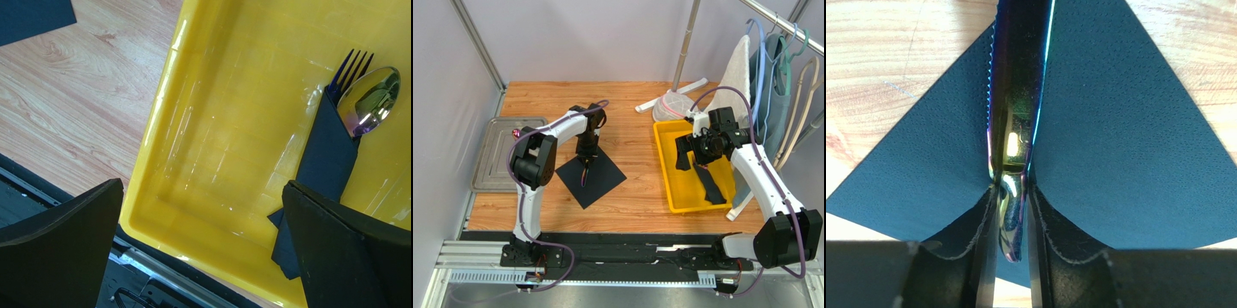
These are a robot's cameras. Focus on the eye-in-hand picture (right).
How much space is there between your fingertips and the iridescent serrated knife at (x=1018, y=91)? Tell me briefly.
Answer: Distance is 6.3 cm.
